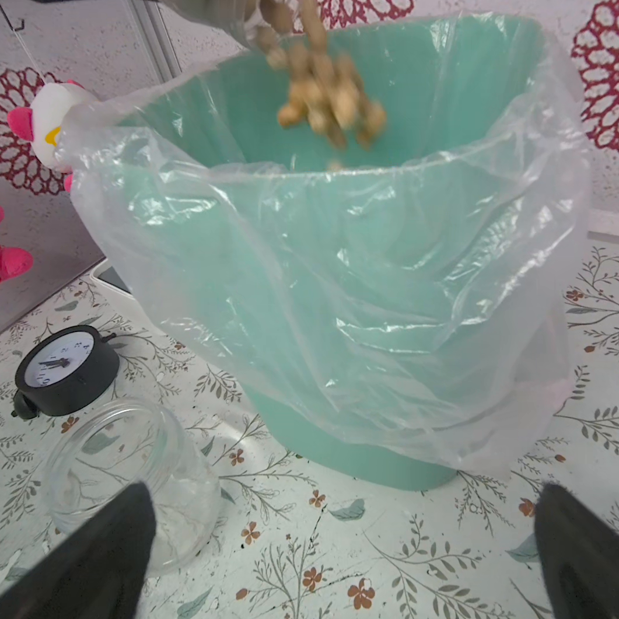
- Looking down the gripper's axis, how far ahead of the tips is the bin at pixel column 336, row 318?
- 72 mm along the approach axis.
